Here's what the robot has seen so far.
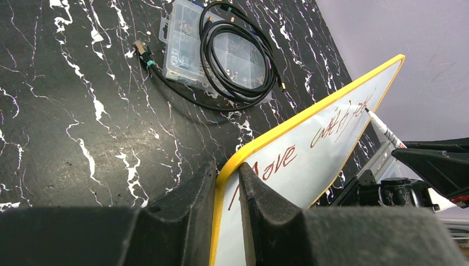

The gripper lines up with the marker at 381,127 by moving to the right.
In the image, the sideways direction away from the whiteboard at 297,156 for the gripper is left.
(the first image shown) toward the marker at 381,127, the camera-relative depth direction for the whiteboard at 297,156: farther
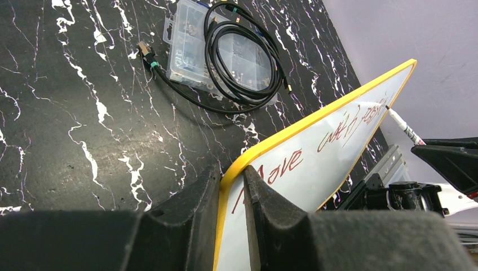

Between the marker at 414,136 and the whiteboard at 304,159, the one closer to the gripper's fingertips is the whiteboard.
